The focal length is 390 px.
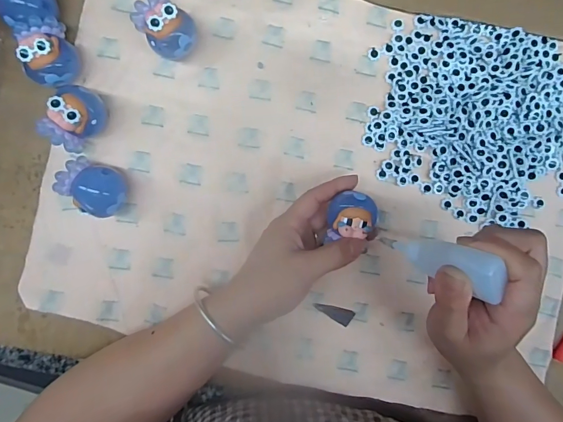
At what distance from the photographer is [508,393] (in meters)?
0.278

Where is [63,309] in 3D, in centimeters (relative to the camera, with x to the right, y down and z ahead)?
(-18.8, 8.5, 34.6)

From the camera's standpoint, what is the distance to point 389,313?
360mm

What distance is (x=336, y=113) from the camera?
0.355 metres

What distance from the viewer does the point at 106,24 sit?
34.2 cm

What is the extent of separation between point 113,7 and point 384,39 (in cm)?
24.2

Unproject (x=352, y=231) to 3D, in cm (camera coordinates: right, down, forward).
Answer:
(5.6, 1.6, 30.4)

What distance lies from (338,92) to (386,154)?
2.84 inches

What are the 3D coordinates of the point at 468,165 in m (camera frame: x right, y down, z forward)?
(0.168, -0.041, 0.344)

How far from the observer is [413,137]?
349 mm

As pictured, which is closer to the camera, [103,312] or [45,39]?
[45,39]

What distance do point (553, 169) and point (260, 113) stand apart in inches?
11.01

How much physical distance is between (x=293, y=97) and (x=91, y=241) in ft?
0.716

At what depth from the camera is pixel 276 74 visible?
348 mm

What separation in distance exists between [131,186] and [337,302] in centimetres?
21.1

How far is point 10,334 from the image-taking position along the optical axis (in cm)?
34.4

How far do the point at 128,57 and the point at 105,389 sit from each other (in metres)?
0.272

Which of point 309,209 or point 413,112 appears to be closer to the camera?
point 309,209

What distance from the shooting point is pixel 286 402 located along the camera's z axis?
331 millimetres

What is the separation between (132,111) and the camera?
34.6 cm

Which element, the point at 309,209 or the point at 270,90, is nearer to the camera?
the point at 309,209
